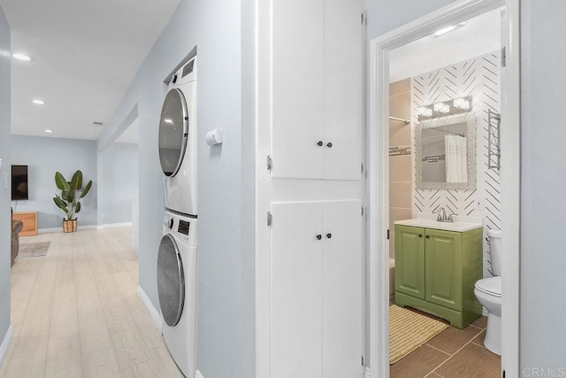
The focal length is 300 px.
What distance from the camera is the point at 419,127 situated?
10.8 feet

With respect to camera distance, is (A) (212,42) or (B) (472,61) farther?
(B) (472,61)

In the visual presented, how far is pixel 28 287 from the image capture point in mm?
3436

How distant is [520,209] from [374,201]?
2.29 feet

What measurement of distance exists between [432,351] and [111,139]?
20.9 ft

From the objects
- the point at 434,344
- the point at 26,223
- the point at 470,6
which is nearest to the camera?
the point at 470,6

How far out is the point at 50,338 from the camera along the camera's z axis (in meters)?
2.29

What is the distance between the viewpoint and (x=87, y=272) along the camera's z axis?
13.4ft

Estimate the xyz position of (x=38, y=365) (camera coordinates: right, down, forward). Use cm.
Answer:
(-162, 116, 195)

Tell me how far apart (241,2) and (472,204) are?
2758 mm

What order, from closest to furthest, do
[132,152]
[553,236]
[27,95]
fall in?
[553,236], [27,95], [132,152]

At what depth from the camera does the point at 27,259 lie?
4.73 meters

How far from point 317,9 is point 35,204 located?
354 inches

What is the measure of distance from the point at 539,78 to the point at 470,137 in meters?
2.01

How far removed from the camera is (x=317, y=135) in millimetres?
1509

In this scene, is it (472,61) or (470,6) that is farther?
(472,61)

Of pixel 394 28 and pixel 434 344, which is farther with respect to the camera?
pixel 434 344

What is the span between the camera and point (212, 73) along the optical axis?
1584 mm

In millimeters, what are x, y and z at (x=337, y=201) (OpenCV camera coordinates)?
(299, 68, 1624)

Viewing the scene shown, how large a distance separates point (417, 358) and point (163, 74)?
285 cm

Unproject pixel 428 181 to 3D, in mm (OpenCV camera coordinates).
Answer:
(1581, -86, 3207)

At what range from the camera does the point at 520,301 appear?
1.16 metres

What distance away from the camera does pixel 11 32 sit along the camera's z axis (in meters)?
2.40
